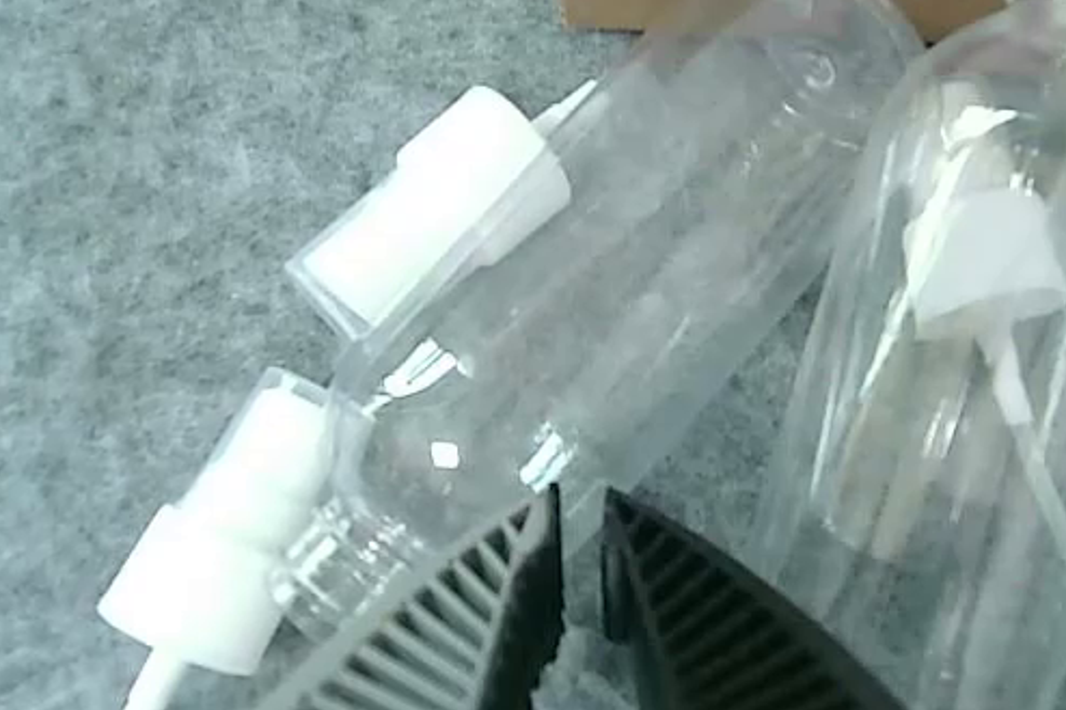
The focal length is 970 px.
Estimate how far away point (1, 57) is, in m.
0.195
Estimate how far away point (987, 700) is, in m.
0.149
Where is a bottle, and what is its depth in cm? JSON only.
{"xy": [562, 361], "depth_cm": 15.8}
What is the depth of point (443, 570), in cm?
11.6
